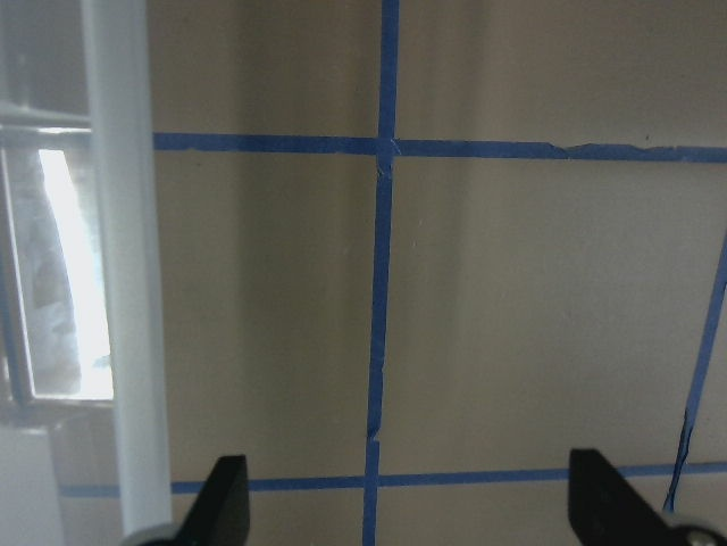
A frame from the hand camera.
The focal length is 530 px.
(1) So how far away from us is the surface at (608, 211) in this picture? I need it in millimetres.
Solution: 346 millimetres
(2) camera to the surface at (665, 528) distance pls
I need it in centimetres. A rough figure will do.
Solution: 11 centimetres
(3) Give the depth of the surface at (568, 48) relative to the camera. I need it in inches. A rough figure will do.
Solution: 12 inches
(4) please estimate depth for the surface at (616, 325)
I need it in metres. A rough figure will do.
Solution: 0.37 metres
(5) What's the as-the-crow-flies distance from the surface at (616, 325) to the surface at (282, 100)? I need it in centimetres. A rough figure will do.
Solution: 27 centimetres
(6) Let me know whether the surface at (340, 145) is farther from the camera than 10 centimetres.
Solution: Yes
